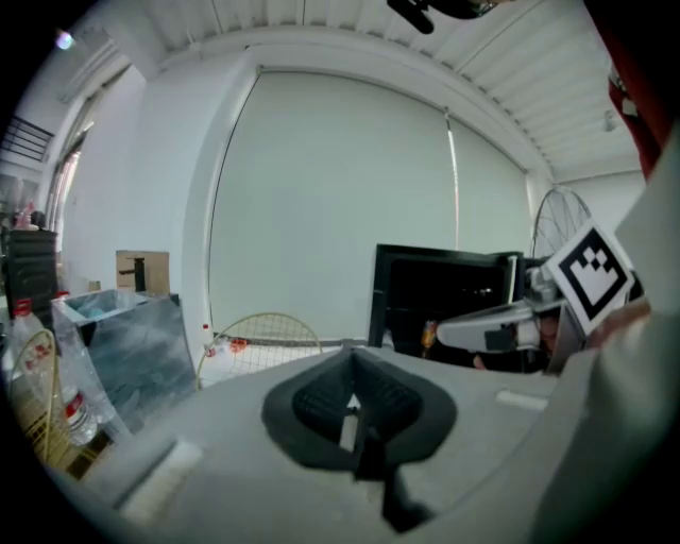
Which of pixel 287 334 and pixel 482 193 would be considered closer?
pixel 287 334

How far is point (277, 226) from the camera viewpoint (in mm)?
833

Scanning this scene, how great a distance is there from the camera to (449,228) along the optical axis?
1.001 m

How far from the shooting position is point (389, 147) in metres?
0.887

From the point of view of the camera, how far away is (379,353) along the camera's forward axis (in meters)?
0.094

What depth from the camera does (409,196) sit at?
36.80 inches

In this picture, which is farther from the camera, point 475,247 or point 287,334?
point 475,247

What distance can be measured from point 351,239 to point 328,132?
28.09 inches

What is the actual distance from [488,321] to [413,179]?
1102mm

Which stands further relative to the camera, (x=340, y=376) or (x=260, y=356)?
(x=260, y=356)

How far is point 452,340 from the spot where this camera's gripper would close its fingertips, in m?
0.103

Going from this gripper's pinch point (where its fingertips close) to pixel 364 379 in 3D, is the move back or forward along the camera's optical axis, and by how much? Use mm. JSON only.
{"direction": "back", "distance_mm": 24}

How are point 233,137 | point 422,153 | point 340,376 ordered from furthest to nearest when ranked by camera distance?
point 422,153 > point 233,137 > point 340,376

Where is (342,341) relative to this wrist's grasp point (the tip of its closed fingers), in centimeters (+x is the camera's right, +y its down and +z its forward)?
(-2.3, 38.5, 80.0)

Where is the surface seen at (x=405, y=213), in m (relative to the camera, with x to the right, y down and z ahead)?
(0.379, -0.354, 0.938)

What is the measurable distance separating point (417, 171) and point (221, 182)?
1.259m

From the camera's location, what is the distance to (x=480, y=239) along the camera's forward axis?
41.73 inches

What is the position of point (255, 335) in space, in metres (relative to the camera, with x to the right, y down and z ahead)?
(-0.537, 0.397, 0.842)

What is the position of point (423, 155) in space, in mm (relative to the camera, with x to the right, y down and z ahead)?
(559, -813, 930)

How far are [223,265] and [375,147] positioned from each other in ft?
3.908

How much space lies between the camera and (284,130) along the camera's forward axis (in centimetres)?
77.7

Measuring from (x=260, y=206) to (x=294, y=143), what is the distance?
1.451 feet

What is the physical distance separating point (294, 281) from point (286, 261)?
4.61 inches

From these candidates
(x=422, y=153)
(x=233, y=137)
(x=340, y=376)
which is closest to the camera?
(x=340, y=376)

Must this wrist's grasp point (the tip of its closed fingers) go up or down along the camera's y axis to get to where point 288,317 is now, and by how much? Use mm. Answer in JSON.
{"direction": "down", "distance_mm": 219}

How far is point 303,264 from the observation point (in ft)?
2.847

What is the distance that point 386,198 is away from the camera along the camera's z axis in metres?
0.911
